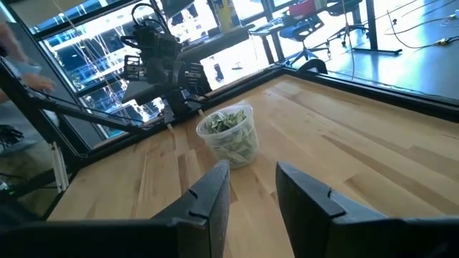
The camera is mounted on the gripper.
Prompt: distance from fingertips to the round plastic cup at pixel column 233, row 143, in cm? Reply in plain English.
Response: 27.9cm from the fingertips.

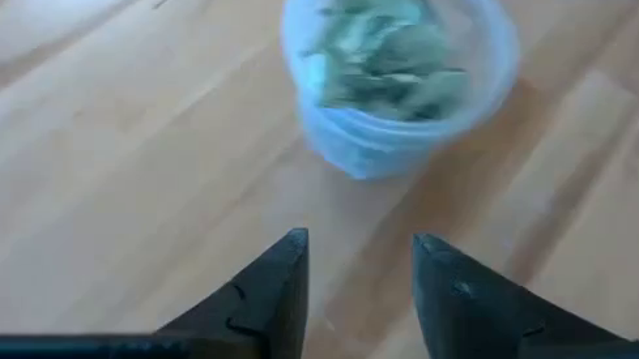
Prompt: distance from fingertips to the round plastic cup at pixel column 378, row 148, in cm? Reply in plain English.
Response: 9.0cm from the fingertips.

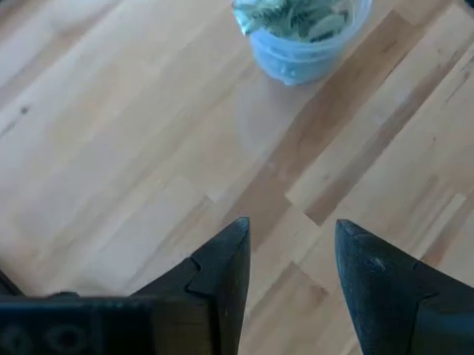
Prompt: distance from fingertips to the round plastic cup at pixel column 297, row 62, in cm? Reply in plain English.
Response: 18.3cm from the fingertips.

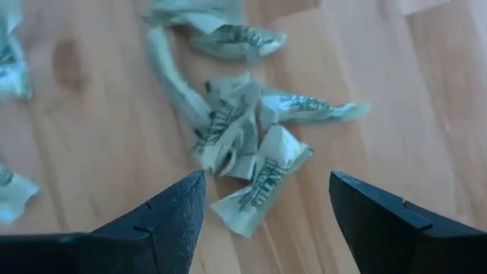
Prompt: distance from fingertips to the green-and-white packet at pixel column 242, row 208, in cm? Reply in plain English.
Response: 3.2cm from the fingertips.

